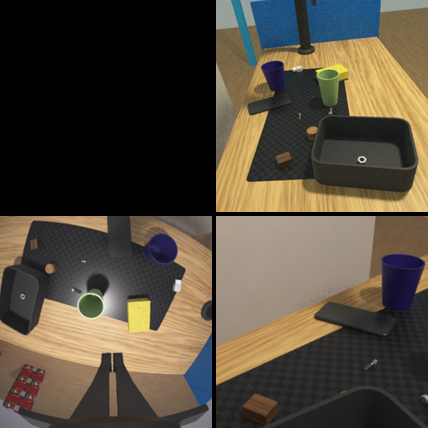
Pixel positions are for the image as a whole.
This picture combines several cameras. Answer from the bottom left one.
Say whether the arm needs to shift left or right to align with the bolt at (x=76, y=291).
left

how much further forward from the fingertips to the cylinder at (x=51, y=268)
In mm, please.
approx. 280 mm

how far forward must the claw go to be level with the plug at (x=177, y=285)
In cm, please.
approx. 29.8 cm

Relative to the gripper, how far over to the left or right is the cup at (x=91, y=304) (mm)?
left 65 mm

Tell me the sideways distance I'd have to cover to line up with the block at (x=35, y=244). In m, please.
left 0.253 m

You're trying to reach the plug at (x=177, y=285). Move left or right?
right

